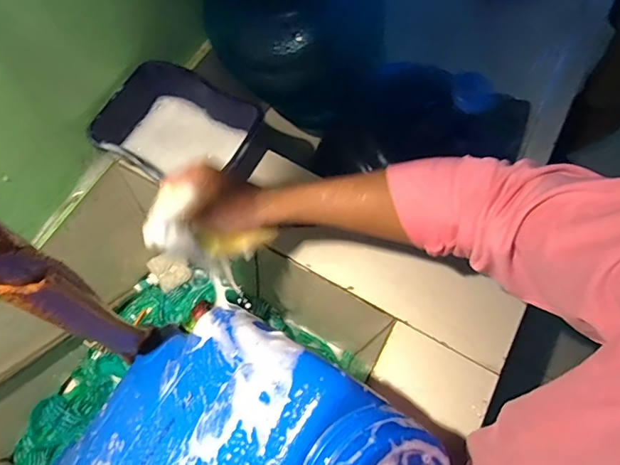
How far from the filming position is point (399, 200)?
1.380 ft

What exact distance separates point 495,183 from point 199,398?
31.1 cm

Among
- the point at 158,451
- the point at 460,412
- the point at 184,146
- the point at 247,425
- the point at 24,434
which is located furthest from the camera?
the point at 24,434

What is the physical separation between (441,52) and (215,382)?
1.235m

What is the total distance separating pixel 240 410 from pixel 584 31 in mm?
1428

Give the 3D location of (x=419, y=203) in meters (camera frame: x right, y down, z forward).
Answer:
(0.097, -0.026, 0.415)

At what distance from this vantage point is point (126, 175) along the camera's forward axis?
2.330 ft

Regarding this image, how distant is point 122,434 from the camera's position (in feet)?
1.427

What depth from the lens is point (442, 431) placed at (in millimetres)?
565

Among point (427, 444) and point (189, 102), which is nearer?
point (427, 444)

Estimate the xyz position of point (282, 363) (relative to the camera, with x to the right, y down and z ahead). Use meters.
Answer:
(-0.022, 0.104, 0.362)

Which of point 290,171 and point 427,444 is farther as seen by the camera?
point 290,171

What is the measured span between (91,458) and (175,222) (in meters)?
0.255

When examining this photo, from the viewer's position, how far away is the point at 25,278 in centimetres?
24.9

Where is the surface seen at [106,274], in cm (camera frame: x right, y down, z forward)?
(-39.4, 8.2, 86.0)

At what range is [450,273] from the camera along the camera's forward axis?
2.030ft

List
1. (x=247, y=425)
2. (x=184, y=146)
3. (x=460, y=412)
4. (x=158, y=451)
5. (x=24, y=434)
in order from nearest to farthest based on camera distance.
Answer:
1. (x=247, y=425)
2. (x=158, y=451)
3. (x=460, y=412)
4. (x=184, y=146)
5. (x=24, y=434)

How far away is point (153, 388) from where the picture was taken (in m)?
0.451

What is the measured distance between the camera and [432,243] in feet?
1.420

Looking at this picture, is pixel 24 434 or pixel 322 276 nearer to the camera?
pixel 322 276

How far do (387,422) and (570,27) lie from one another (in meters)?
1.322

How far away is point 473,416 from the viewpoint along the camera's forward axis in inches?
22.60

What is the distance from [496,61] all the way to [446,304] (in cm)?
103.3
